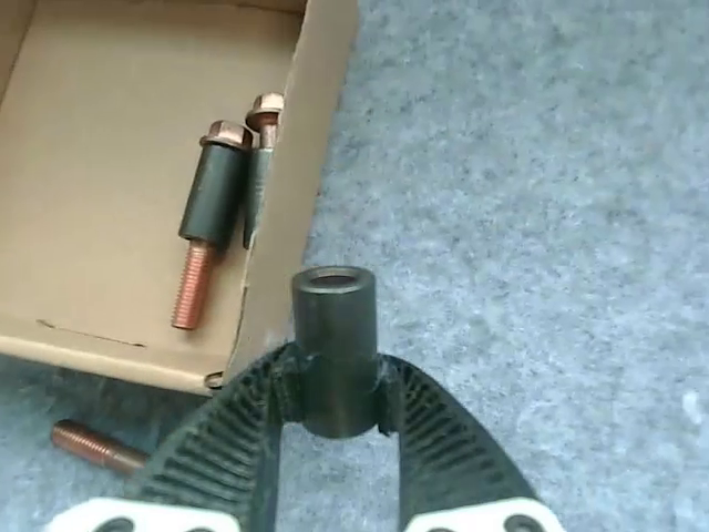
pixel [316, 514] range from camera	0.165 m
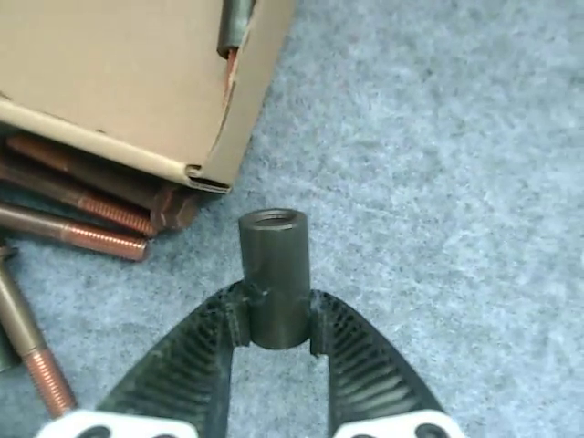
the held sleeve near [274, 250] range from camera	0.096 m
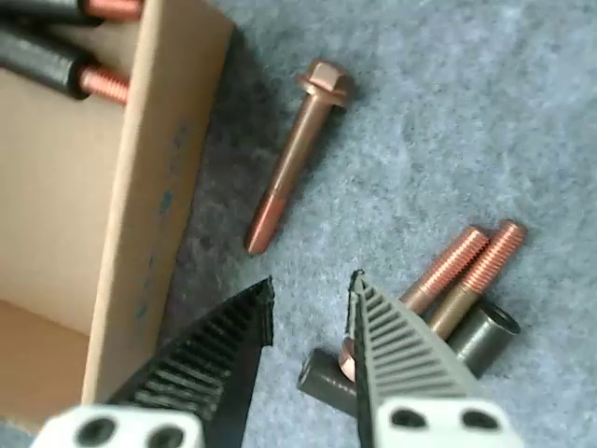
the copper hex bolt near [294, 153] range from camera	0.151 m
